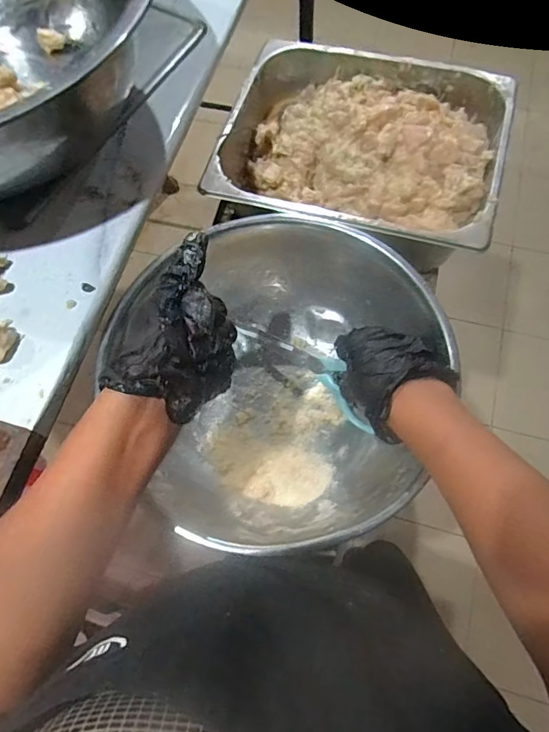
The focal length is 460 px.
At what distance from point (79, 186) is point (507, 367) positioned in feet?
3.823

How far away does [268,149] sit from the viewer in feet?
1.956

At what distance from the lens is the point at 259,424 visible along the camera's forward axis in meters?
0.507

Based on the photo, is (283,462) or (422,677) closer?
(422,677)

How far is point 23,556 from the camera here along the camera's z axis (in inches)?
10.13

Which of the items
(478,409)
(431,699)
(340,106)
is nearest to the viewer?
(431,699)

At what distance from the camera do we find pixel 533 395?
1.225 m

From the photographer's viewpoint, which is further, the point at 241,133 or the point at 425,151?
the point at 241,133

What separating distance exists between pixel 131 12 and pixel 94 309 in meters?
0.237

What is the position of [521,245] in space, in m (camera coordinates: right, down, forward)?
(0.747, -0.364, 1.390)

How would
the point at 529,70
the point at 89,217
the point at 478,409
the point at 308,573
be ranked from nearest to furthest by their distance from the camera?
the point at 308,573 → the point at 89,217 → the point at 478,409 → the point at 529,70

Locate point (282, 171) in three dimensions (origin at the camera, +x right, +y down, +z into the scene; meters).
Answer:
(0.010, -0.251, 0.590)

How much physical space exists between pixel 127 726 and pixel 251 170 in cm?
57.6

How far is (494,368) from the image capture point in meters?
1.266

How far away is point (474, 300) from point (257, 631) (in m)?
1.275

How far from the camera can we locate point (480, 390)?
126.2 cm

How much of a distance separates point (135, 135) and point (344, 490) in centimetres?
42.1

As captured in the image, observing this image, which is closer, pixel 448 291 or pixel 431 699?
pixel 431 699

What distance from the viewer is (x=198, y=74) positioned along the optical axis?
0.514 meters

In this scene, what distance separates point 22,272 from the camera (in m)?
0.423

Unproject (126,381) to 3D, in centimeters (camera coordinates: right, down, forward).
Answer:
(-9.5, 1.0, 29.5)

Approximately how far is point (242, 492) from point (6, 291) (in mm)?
291

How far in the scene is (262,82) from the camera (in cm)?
58.4
